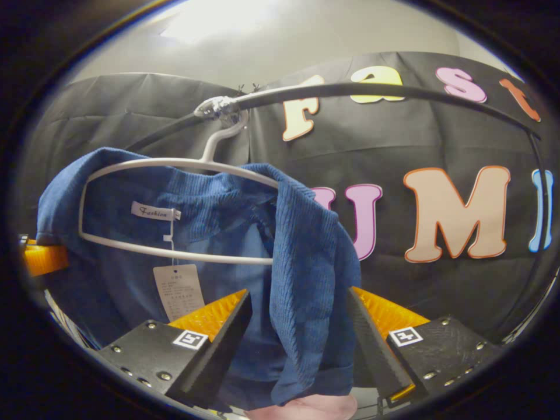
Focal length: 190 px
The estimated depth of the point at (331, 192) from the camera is 0.619 m.
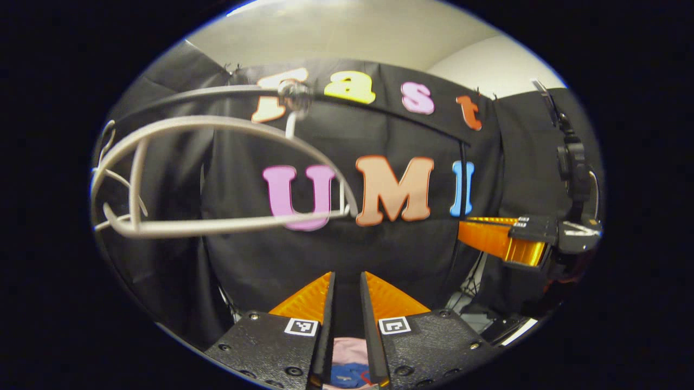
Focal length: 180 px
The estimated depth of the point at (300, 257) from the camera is 0.722 m.
